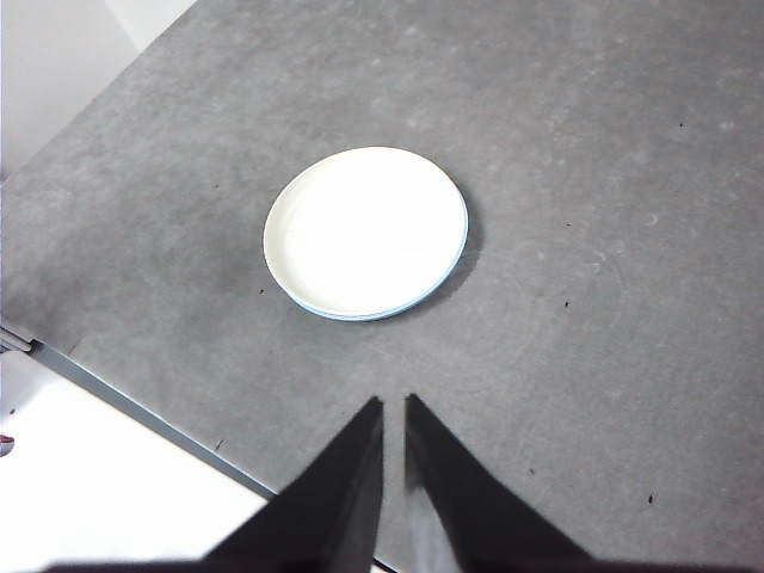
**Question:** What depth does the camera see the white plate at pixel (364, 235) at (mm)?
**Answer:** Depth: 544 mm.

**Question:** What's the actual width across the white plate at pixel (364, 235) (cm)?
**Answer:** Probably around 19.7 cm.

